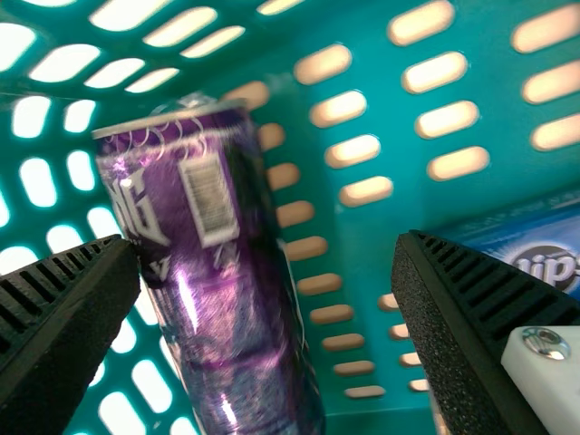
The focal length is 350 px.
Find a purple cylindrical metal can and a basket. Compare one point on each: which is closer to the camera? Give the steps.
Purple cylindrical metal can: pixel (182, 172), depth ≈ 10.7 cm
Basket: pixel (385, 142), depth ≈ 14.0 cm
Comparison: 10.7 < 14.0
Closer to the camera: purple cylindrical metal can
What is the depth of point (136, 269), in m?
0.117
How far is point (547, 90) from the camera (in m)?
0.123
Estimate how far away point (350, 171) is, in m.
0.147
